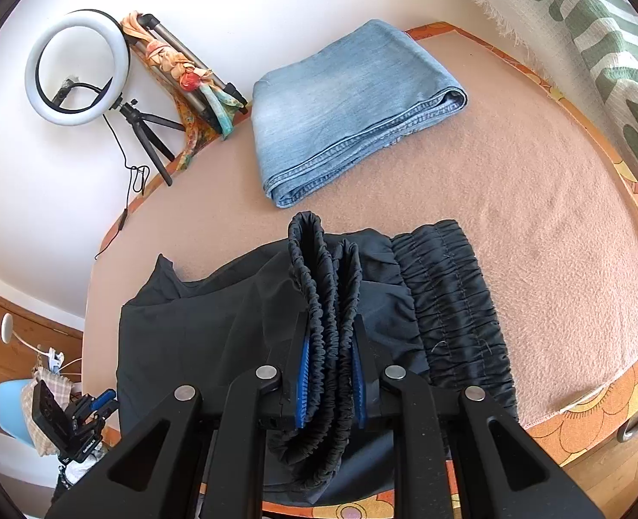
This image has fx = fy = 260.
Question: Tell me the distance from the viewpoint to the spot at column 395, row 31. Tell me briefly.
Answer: 24.9 centimeters, roughly.

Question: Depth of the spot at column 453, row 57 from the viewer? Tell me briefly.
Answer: Roughly 26.5 centimeters.

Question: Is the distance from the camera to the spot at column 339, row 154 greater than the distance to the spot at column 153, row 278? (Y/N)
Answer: N

